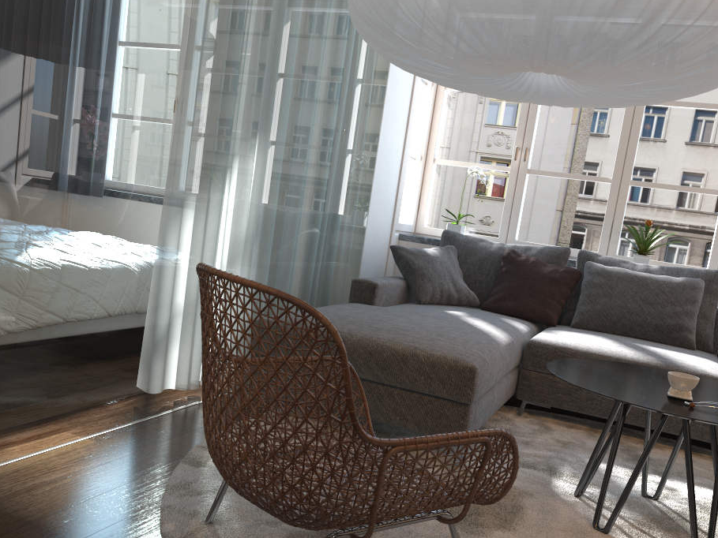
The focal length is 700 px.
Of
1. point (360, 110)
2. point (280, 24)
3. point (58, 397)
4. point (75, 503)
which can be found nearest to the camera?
point (75, 503)

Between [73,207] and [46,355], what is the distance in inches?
18.3

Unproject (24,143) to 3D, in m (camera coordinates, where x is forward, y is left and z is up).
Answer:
(1.98, 0.93, 0.35)

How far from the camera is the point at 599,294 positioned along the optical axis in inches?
155

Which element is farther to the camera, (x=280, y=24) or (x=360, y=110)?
(x=360, y=110)

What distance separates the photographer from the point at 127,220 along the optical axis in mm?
2403

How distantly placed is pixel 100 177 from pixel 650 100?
1972 mm

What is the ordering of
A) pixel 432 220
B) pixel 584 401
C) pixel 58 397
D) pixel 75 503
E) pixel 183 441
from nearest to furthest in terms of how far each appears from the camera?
pixel 75 503 → pixel 58 397 → pixel 183 441 → pixel 584 401 → pixel 432 220

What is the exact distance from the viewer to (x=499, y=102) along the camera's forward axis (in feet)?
203

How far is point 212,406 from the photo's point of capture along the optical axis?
1.59m

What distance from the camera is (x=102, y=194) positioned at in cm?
228

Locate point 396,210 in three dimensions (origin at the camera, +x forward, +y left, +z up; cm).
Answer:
(479, -26, 40)

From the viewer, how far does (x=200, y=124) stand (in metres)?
2.69

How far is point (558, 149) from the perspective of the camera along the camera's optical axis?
59.2 m

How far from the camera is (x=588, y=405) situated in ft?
10.9

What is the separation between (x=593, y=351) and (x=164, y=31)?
234 cm

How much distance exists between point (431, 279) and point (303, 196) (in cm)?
98

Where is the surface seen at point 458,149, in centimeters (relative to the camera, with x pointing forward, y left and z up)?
(6373, -900, 1076)

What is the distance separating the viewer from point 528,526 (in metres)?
2.10

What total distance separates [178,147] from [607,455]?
86.0 inches

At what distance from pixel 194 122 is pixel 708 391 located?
206cm

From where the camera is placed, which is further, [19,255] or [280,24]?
[280,24]

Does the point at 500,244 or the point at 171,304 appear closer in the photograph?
the point at 171,304
